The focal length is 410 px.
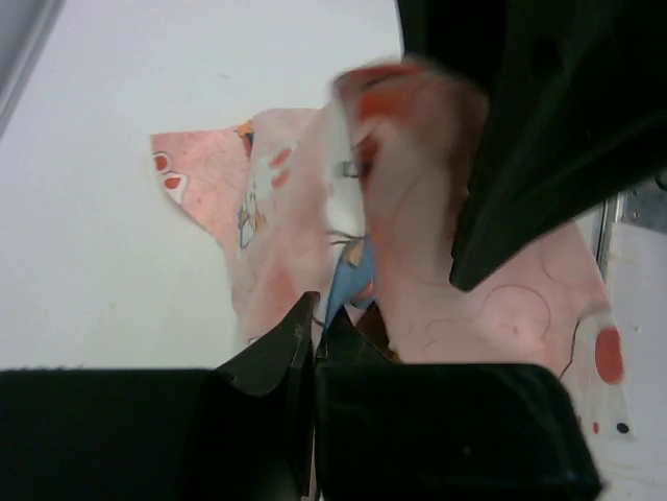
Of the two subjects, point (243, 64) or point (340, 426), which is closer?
point (340, 426)

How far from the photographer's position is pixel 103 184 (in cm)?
46.5

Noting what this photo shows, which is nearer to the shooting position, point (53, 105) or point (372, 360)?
point (372, 360)

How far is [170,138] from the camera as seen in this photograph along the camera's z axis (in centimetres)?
47.2

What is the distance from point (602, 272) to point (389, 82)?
44.5 centimetres

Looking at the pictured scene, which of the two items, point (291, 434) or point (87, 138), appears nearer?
point (291, 434)

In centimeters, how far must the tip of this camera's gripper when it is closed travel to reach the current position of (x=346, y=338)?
5.3

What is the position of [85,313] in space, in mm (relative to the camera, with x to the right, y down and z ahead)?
(-250, 65, 435)

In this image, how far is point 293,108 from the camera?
1.613 feet

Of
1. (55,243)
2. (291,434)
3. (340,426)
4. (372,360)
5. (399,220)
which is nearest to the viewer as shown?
(340,426)

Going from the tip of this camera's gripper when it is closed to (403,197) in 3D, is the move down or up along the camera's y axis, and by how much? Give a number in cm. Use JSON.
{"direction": "up", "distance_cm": 3.6}

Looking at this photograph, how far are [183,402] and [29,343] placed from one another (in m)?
0.500

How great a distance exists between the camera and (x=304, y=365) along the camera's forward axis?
0.274 ft

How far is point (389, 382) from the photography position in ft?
0.111

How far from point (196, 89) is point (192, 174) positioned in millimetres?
113

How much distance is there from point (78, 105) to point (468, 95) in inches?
19.78

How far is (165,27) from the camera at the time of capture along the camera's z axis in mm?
509

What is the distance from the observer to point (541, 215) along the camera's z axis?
0.414ft

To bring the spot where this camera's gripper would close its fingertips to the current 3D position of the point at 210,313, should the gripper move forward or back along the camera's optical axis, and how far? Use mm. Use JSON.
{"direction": "forward", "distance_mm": 288}

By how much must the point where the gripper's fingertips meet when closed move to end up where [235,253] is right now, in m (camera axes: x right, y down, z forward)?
(-0.089, -0.016, 0.295)

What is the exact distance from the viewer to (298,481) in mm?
80

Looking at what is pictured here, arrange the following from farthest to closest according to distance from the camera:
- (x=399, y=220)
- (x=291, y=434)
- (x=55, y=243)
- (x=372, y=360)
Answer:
1. (x=55, y=243)
2. (x=399, y=220)
3. (x=372, y=360)
4. (x=291, y=434)

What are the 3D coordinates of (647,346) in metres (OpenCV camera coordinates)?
(0.359, 0.103, 0.435)

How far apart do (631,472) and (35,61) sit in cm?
81.0

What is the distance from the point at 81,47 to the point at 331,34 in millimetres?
305

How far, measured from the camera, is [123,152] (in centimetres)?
47.3

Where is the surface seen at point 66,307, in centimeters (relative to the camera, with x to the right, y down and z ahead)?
(-27.1, 5.9, 43.6)
